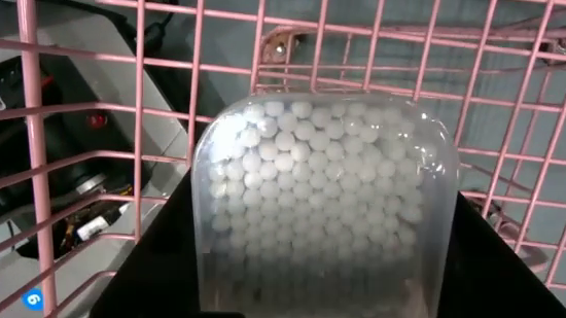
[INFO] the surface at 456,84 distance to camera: 0.70 meters.
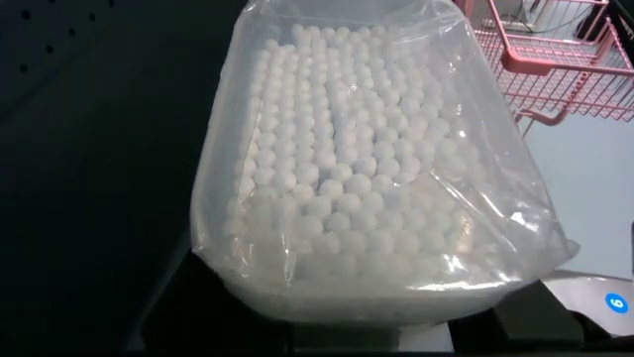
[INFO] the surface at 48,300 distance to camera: 0.15 meters.
